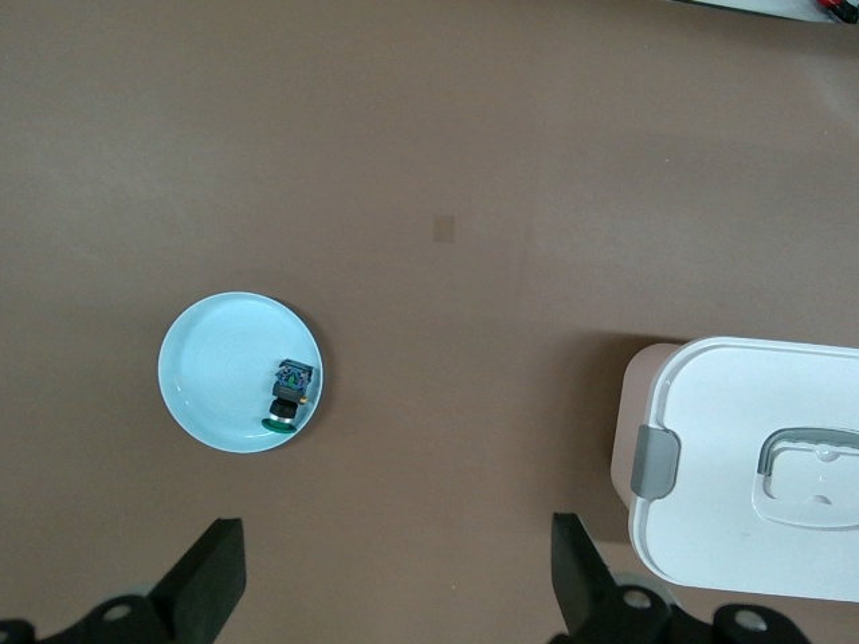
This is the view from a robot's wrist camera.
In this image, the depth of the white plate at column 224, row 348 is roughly 59.2 centimeters.
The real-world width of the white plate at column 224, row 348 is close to 18.3 centimeters.
